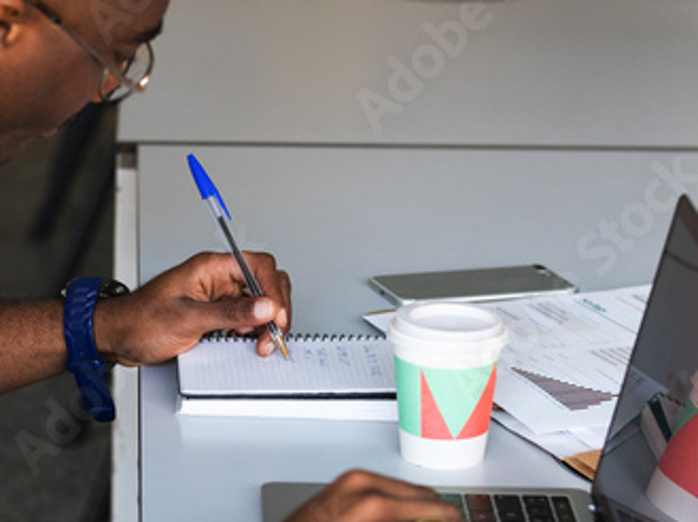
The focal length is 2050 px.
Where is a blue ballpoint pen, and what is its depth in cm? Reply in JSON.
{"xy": [228, 236], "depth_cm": 149.0}
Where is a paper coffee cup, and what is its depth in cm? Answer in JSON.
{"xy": [446, 380], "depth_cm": 130.4}
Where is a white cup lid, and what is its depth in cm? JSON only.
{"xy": [446, 323], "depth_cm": 131.6}
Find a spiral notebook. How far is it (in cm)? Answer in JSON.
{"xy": [289, 380], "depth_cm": 142.4}
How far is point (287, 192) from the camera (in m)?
1.81
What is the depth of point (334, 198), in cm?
179.2
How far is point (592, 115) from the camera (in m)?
1.95
